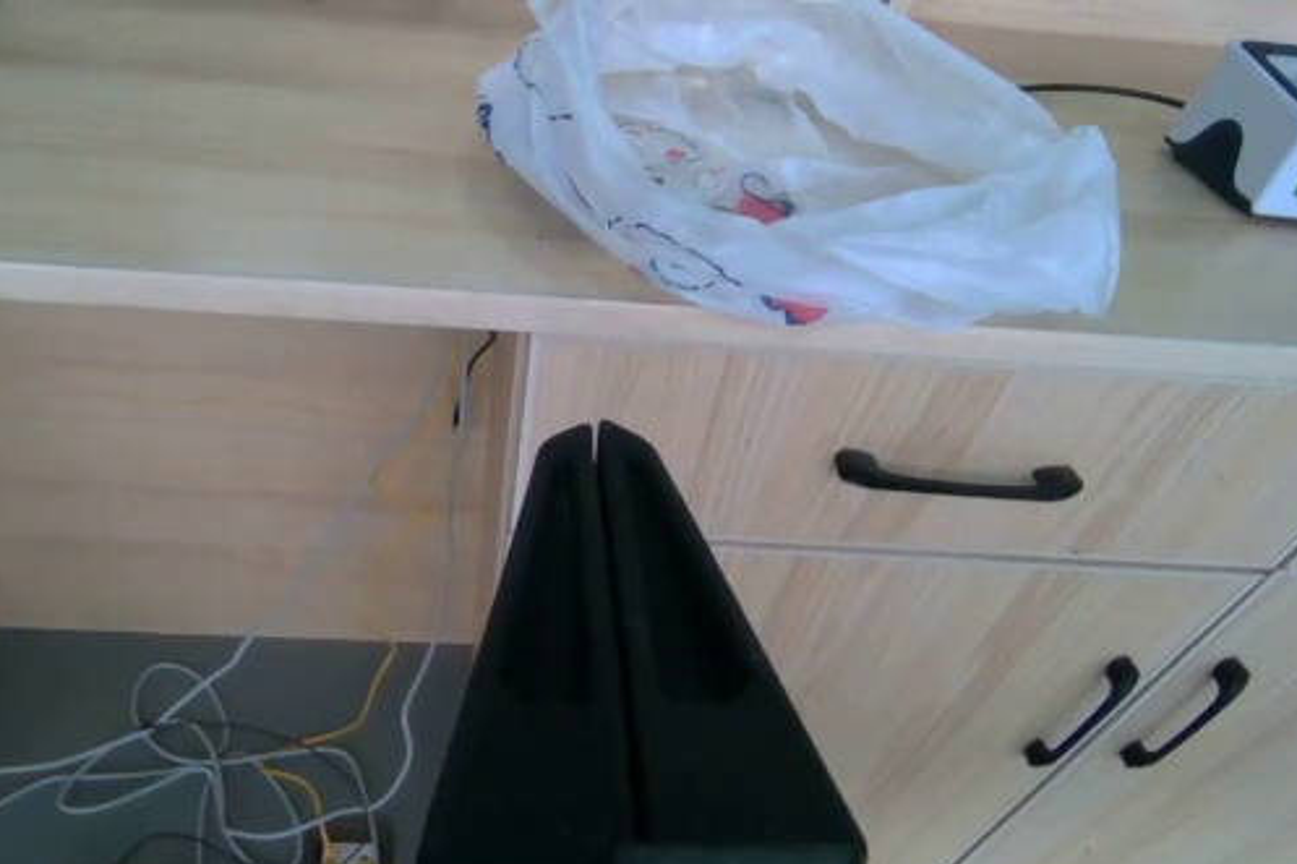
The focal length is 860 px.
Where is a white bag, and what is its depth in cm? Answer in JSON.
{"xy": [776, 144], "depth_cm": 49.1}
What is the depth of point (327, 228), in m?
0.387
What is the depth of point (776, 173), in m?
0.460
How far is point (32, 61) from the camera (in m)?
0.501
